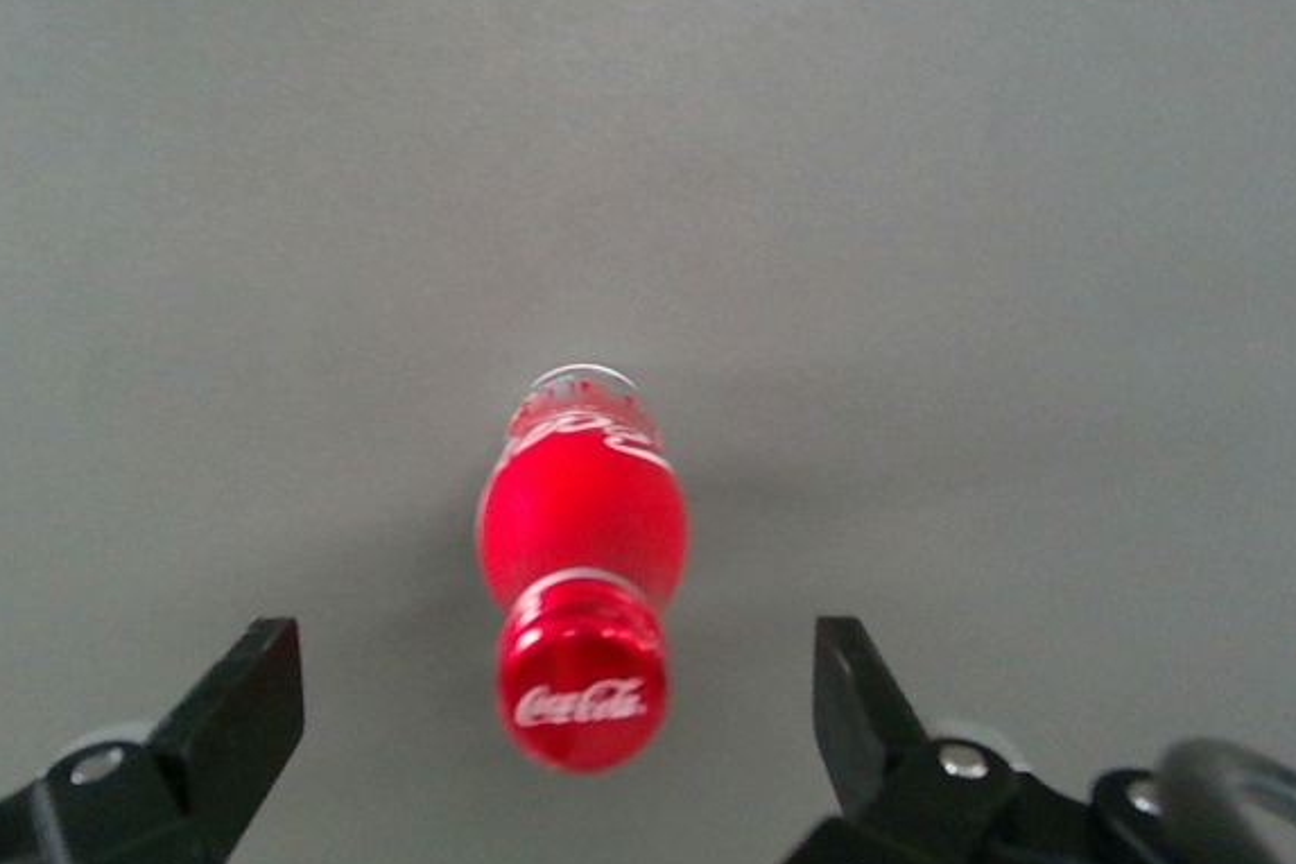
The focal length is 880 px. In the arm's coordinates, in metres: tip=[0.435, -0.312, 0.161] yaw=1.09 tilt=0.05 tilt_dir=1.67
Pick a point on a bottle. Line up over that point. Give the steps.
Bottle: at (580, 519)
Where the gripper would land: (548, 633)
Error right in the picture ≈ 0.006 m
Error up in the picture ≈ 0.014 m
Picture right, in the arm's axes = (cos(yaw), sin(yaw)) = (cos(1.09), sin(1.09)) = (0.462, 0.887)
Picture up, in the arm's axes = (-sin(yaw), cos(yaw)) = (-0.887, 0.462)
Move = error right × picture right + error up × picture up = 0.006 × (0.462, 0.887) + 0.014 × (-0.887, 0.462) = (-0.010, 0.012) m
Goal = tip + move = (0.435, -0.312) + (-0.010, 0.012) = (0.425, -0.300) m
Length of the move = √((-0.010)² + 0.012²) = 0.016 m
Already lined up (within 0.02 m)? 0.016 < 0.02, so yes
